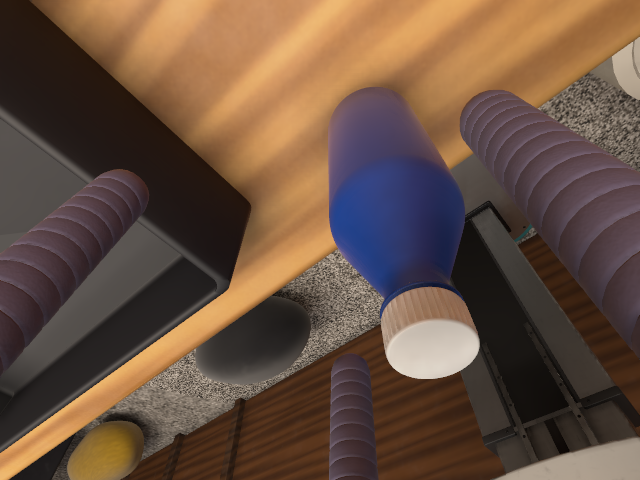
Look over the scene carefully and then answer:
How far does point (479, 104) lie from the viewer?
10.0 centimetres

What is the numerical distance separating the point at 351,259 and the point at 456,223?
0.05 m

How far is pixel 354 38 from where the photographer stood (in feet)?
0.90

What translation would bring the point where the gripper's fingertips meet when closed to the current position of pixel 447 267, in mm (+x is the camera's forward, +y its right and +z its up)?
(17, 53, -12)

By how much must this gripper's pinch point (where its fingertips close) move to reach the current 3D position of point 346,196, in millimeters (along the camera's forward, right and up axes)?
(44, 14, 20)

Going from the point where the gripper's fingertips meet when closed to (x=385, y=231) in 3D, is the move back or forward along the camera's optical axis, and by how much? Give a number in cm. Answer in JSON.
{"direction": "forward", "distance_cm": 2.2}

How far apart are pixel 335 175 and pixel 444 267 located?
8.3 cm

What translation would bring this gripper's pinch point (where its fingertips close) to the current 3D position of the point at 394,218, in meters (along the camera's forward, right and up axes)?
(0.023, 0.032, 0.008)

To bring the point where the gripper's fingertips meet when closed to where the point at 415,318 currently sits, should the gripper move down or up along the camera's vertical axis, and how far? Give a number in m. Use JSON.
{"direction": "down", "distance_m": 0.027}

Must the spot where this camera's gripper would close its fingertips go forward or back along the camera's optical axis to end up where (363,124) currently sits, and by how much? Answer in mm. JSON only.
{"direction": "forward", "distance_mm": 88}

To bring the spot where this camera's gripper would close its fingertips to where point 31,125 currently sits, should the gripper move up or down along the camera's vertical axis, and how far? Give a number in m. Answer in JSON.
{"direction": "up", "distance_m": 0.059}

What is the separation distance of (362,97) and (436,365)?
0.20 meters

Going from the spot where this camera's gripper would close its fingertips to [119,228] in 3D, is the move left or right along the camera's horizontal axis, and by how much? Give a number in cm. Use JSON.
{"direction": "left", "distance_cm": 5.6}

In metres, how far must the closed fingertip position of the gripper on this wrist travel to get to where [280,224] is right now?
0.23

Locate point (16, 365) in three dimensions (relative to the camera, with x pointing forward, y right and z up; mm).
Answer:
(473, -371, -153)

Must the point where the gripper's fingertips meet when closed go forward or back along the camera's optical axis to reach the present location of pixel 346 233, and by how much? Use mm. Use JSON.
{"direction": "forward", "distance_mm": 42}

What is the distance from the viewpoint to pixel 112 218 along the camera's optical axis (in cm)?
10.7

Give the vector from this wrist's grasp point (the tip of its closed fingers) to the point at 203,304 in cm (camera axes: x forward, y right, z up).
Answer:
(13.1, -8.1, -4.6)

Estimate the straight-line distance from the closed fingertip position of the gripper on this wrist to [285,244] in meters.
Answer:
0.24

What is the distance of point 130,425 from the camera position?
2133 millimetres
